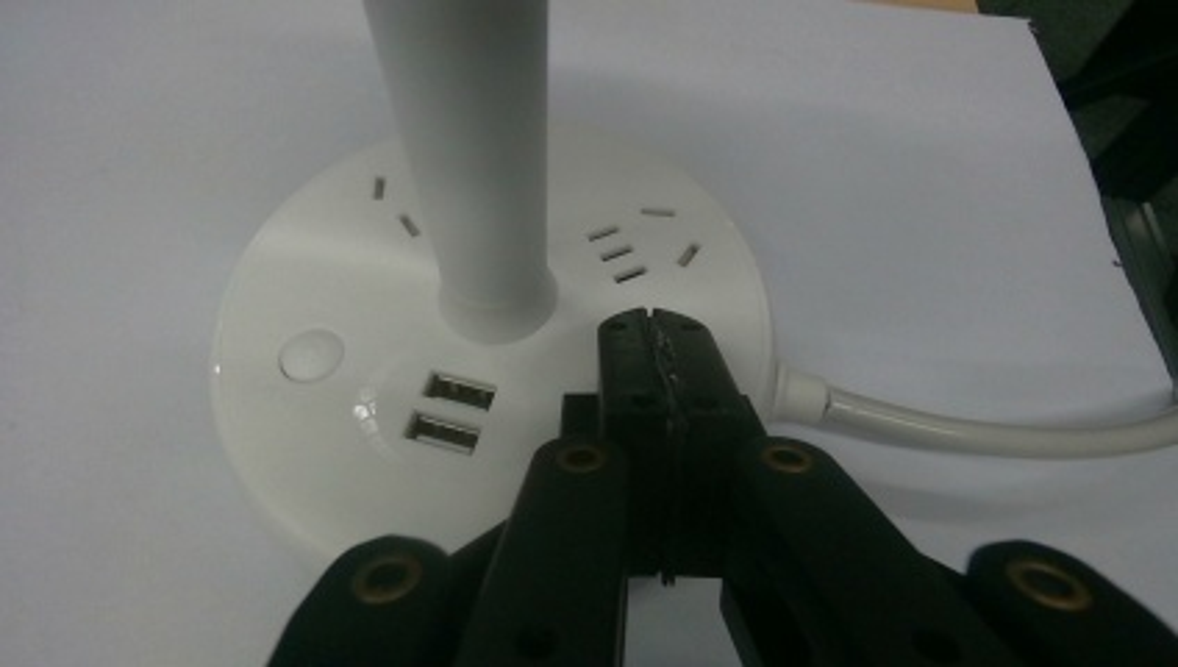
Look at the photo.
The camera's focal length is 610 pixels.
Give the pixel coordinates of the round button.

(x=309, y=351)

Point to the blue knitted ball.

Not in the image.

